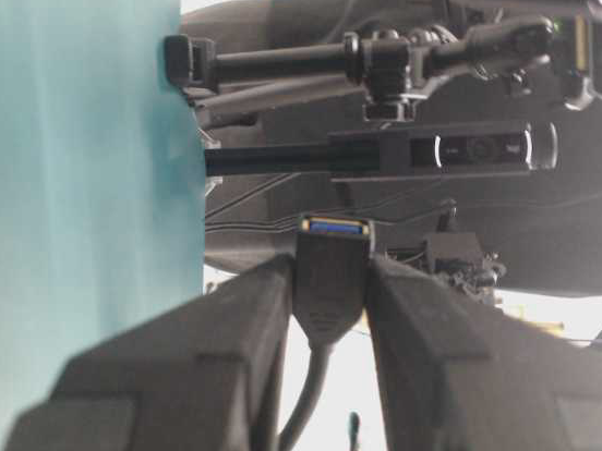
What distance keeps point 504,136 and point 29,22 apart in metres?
0.31

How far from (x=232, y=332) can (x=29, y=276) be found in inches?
11.41

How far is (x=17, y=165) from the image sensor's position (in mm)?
342

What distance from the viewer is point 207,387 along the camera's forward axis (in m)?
0.08

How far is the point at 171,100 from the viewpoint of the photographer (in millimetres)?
534

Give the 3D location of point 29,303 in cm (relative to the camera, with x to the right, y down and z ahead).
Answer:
(-13.7, 4.0, 35.0)

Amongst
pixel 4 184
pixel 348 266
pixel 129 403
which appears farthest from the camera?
pixel 4 184

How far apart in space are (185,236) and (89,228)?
0.500 ft

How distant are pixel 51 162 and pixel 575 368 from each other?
338 millimetres

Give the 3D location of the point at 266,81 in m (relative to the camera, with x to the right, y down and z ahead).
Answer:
(-0.029, -0.122, 0.587)

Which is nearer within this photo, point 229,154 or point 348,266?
point 348,266

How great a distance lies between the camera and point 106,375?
0.257 feet

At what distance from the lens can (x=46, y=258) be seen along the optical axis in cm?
36.5

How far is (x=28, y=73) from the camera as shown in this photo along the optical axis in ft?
1.16

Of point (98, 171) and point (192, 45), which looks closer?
point (98, 171)

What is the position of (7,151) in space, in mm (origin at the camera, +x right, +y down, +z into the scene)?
(-142, -36, 334)

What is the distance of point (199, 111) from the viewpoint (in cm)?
59.3

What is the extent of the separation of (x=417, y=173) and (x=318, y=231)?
35.6 centimetres

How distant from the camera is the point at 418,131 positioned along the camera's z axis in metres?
0.50

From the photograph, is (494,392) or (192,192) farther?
(192,192)

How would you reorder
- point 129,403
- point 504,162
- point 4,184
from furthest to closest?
point 504,162 > point 4,184 > point 129,403

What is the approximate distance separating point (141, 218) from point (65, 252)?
0.318 ft

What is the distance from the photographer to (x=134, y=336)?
89mm
